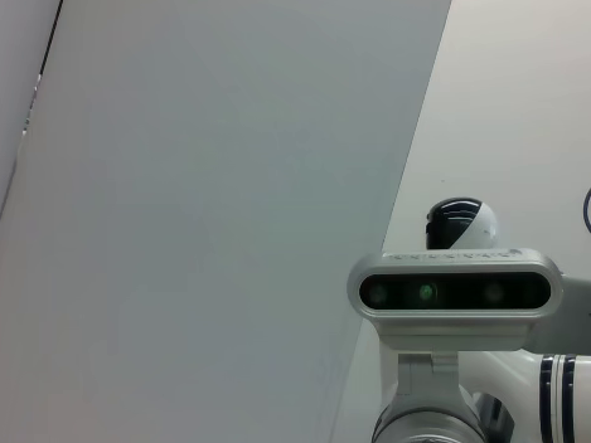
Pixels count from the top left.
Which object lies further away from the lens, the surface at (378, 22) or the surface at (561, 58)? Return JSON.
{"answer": "surface at (561, 58)"}
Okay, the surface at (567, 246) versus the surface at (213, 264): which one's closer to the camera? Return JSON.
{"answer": "surface at (213, 264)"}
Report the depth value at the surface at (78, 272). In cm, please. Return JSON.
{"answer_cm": 79.7}
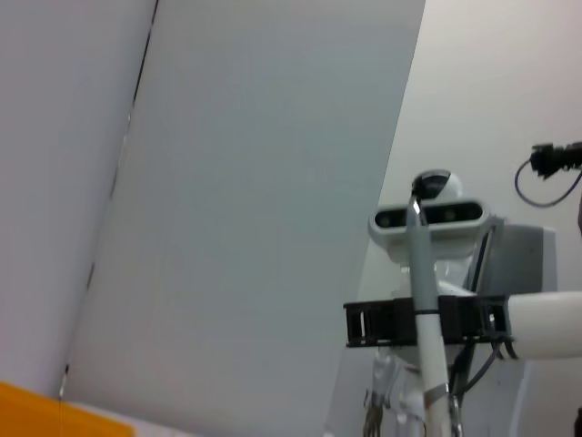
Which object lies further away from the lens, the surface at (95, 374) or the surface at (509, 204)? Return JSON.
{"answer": "surface at (509, 204)"}
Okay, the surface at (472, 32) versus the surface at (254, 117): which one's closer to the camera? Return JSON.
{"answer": "surface at (254, 117)"}
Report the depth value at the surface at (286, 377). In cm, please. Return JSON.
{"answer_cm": 81.2}
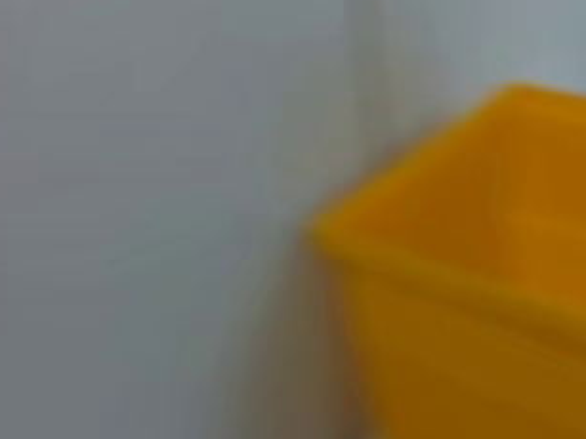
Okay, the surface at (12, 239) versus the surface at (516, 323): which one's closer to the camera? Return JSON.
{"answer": "surface at (12, 239)"}
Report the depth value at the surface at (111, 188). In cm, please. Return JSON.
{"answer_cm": 33.8}
